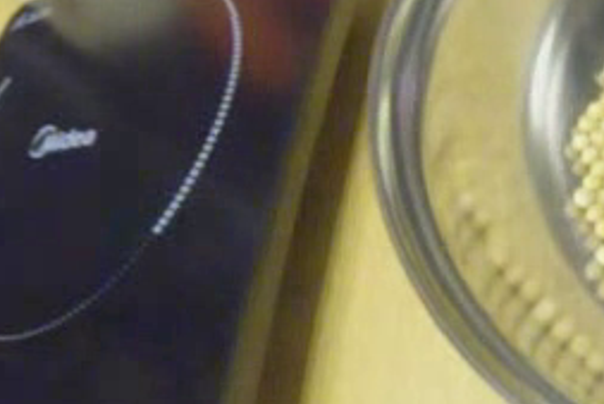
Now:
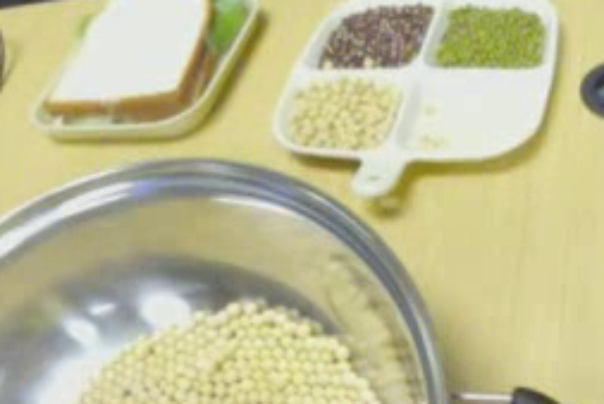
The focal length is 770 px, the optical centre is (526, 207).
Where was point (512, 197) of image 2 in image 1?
out of view
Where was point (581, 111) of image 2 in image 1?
out of view
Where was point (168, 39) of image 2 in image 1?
out of view
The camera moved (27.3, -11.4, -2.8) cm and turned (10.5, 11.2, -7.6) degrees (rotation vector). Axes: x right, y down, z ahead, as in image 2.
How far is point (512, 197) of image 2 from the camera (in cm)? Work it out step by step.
Match in image 1: out of view, so can't triangulate
Estimated depth ~ 38.9 cm
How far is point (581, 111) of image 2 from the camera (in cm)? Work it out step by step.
Match in image 1: out of view, so can't triangulate
Estimated depth ~ 42.9 cm
